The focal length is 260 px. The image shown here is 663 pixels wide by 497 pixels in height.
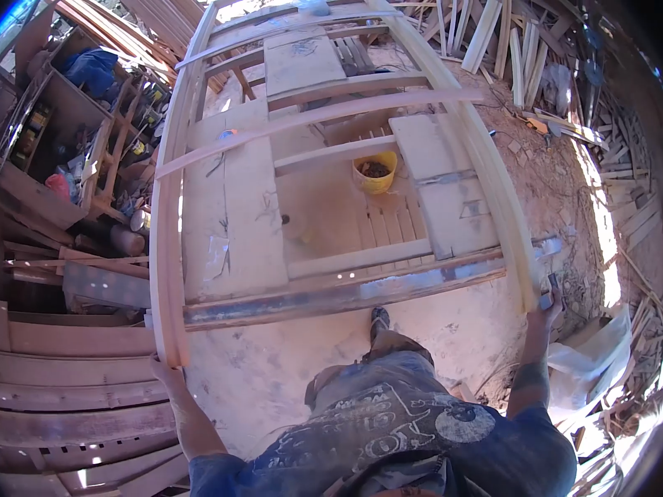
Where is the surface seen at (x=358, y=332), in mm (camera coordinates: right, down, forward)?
(150, 456, 1325)

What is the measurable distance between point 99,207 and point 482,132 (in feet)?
6.947

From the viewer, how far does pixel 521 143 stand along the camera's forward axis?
1.452 metres

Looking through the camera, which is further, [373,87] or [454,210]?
[373,87]

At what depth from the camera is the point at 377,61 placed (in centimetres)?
183.3

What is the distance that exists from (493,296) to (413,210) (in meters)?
0.824

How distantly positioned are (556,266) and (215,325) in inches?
80.83

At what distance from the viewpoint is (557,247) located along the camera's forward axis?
22.21 inches

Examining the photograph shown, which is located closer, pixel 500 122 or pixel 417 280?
pixel 417 280

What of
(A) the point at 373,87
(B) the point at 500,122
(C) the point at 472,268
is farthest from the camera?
(B) the point at 500,122

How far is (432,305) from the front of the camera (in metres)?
1.334

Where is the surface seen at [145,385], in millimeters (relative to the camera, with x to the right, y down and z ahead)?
(-1237, 918, 1178)

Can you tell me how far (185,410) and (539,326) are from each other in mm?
807

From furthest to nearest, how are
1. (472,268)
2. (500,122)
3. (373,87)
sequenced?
(500,122) → (373,87) → (472,268)

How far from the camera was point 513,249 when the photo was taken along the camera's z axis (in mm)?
518

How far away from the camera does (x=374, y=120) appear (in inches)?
40.14

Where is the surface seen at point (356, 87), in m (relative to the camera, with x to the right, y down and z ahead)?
(0.108, -0.632, 0.853)

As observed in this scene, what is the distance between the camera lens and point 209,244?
701 mm

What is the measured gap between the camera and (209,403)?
136.9cm

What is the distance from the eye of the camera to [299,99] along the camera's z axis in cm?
82.6

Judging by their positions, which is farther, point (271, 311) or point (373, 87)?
point (373, 87)

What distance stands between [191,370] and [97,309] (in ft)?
2.655

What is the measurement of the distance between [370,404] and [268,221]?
1.810ft
